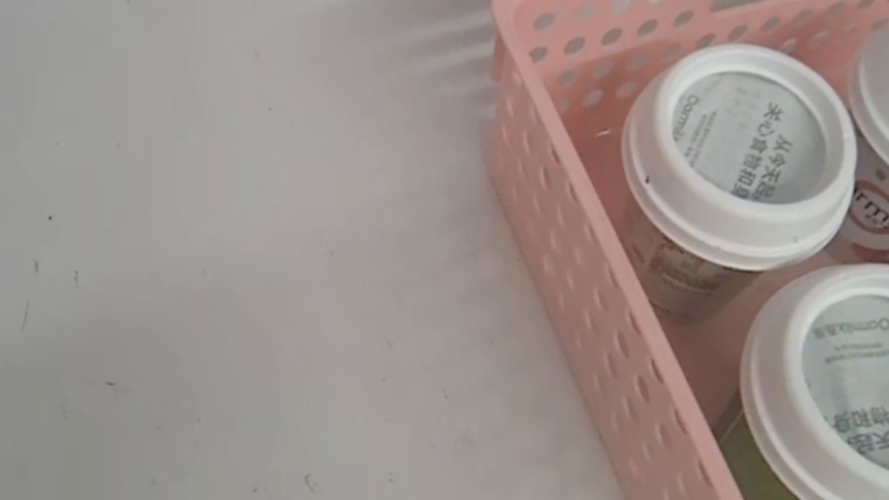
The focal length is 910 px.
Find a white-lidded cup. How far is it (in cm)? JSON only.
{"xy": [739, 129], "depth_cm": 29.8}
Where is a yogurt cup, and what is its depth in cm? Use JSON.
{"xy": [867, 424], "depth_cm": 25.6}
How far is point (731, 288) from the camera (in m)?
0.308
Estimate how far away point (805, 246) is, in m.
0.278
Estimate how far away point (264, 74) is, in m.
0.390
